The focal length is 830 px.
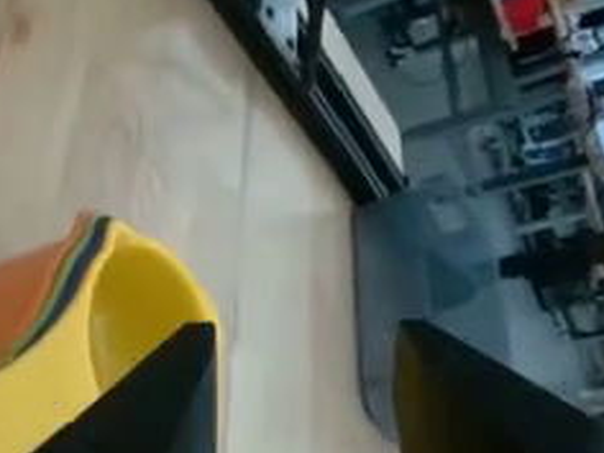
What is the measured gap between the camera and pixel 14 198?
294 millimetres

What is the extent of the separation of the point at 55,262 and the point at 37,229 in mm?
80

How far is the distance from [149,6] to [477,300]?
14.26 inches

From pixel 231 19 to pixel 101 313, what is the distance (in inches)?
11.92

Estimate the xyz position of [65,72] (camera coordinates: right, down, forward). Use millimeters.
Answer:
(-101, -66, 346)

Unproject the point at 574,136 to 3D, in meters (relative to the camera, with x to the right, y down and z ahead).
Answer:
(1.206, -0.403, 3.838)

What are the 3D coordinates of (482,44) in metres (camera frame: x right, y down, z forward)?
(0.790, -0.808, 3.767)

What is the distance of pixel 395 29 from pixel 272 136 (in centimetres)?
359.4

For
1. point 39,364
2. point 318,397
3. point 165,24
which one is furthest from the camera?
point 318,397

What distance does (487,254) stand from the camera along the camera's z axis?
2.289 feet

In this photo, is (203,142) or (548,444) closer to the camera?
(548,444)

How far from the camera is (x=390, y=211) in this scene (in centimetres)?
64.2

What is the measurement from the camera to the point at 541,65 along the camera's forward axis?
363.4cm

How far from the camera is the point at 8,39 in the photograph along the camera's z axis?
314 mm

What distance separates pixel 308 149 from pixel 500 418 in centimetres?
53.3

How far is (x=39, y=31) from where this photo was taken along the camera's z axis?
0.335 m

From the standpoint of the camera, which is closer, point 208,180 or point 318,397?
point 208,180

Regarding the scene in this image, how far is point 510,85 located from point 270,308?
3.400 m

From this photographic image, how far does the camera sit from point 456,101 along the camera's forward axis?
12.513ft

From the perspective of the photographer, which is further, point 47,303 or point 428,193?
point 428,193

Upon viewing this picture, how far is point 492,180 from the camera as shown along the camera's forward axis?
13.564 ft

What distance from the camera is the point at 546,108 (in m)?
3.654

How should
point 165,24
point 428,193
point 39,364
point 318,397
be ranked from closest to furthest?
point 39,364, point 165,24, point 318,397, point 428,193
